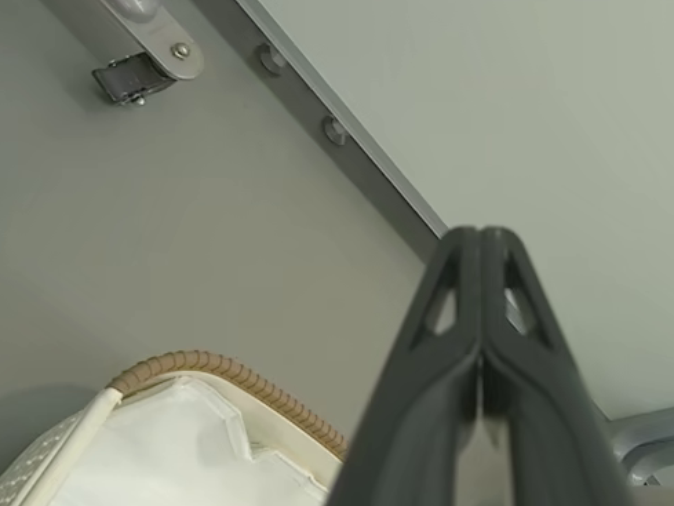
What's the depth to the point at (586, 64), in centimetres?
57.3 centimetres
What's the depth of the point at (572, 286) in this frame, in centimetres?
76.5 centimetres
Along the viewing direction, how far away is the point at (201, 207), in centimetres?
64.4 centimetres
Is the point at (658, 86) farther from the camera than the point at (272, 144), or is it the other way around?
The point at (272, 144)
